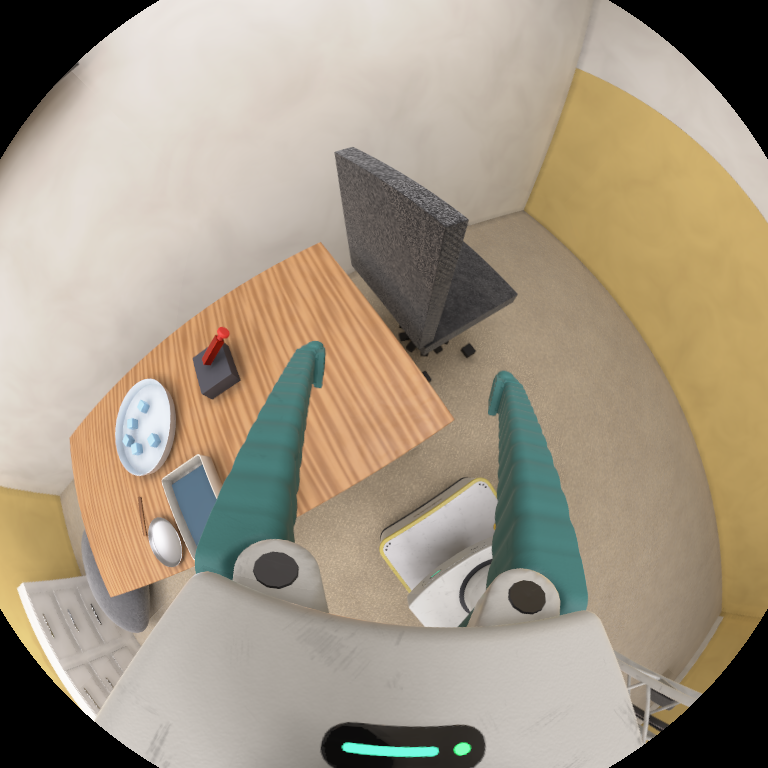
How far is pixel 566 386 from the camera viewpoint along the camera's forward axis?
54.38 inches

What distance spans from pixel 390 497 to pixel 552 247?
230.8 centimetres

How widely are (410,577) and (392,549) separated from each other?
143 millimetres

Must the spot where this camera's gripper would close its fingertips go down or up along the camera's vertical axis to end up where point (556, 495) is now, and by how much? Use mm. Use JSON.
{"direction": "down", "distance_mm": 52}

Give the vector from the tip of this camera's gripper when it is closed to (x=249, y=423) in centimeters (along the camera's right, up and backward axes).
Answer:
(-35.0, -10.5, -28.0)

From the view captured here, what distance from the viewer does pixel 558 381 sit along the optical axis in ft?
4.57

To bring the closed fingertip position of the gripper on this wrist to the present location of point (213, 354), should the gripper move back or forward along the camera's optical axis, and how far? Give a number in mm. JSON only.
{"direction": "forward", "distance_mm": 242}

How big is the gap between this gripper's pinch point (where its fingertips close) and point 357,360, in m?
0.34

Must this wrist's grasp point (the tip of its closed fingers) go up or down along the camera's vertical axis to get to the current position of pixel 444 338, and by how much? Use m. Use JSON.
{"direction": "up", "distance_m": 0.146}

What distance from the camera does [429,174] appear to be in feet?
3.96

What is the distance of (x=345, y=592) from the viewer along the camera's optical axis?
3.436ft

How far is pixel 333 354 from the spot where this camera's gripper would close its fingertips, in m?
0.37

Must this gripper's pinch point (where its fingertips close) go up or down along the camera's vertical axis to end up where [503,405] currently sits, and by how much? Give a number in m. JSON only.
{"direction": "down", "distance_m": 0.030}

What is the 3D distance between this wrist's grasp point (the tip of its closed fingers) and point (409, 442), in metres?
0.30

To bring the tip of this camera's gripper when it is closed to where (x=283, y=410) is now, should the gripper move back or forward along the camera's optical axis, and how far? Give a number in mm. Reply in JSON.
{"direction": "back", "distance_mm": 177}

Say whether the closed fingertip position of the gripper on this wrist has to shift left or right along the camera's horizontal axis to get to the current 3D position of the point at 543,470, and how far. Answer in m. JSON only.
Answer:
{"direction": "right", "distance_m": 0.041}

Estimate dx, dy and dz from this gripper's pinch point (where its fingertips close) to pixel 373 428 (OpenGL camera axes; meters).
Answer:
(-0.051, -0.107, -0.275)

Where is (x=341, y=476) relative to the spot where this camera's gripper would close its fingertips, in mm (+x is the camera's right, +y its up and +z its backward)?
(-119, -207, -241)

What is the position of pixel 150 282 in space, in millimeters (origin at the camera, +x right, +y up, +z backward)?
(-1058, 460, -826)

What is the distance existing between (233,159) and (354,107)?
0.54 metres
